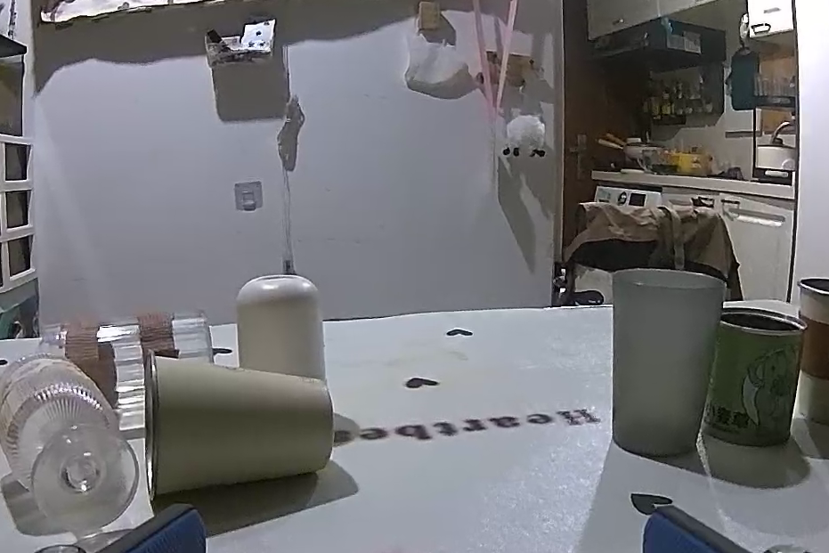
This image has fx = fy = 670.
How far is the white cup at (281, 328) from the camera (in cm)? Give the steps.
Physical size ≈ 5.8 cm
Edge pixels: (237, 332), (321, 326)
Apparent size = sqrt((321 - 237)^2 + (332 - 326)^2) = 84 px
Depth = focal length * physical size / apparent size = 670 * 5.8 / 84 = 46.3 cm
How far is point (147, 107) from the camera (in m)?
1.170
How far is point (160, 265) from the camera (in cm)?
126.1
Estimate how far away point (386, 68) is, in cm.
125.0
